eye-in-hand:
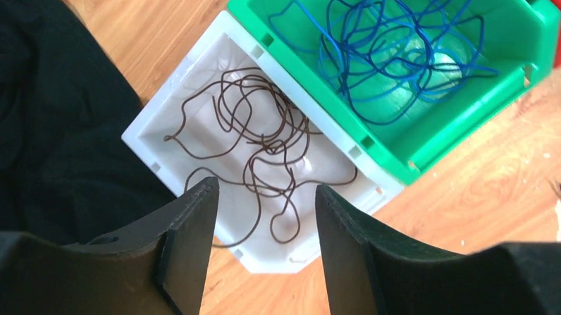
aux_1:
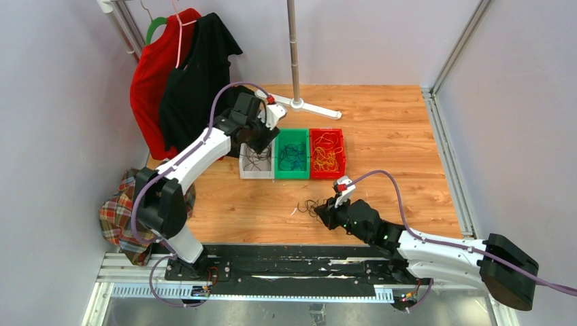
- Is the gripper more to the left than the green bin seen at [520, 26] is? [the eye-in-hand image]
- Yep.
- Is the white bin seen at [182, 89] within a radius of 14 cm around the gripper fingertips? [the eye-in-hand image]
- Yep.
